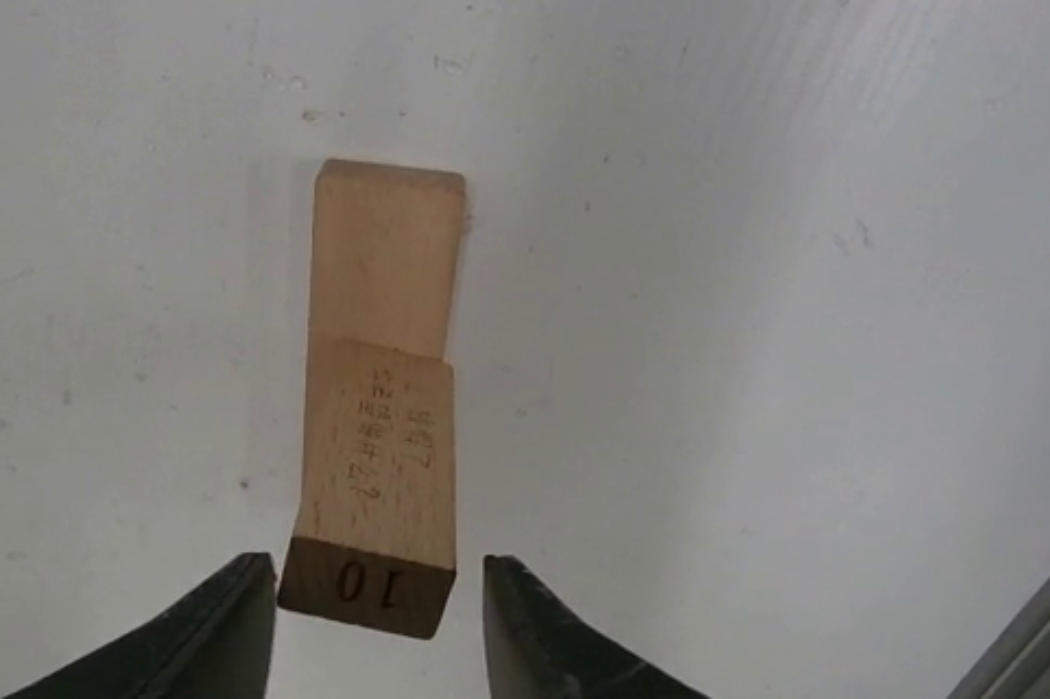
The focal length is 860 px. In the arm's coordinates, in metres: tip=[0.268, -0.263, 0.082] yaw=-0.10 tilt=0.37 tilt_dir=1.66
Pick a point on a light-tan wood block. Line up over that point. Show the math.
Light-tan wood block: at (372, 553)
Spot straight below the gripper: (372, 572)
Gap right in the image ~ 0.002 m
Gap up in the image ~ 0.016 m
Image right, in the arm's axes = (cos(yaw), sin(yaw)) = (cos(-0.10), sin(-0.10)) = (0.995, -0.100)
Image up, in the arm's axes = (-sin(yaw), cos(yaw)) = (0.100, 0.995)
Move = gap right * image right + gap up * image up = 0.002 * (0.995, -0.100) + 0.016 * (0.100, 0.995) = (0.004, 0.016) m
New position = tip + move = (0.268, -0.263) + (0.004, 0.016) = (0.272, -0.247) m
Distance to move = sqrt(0.004**2 + 0.016**2) = 0.016 m
Lined up to begin with (within 0.02 m)? 0.016 < 0.02, so yes
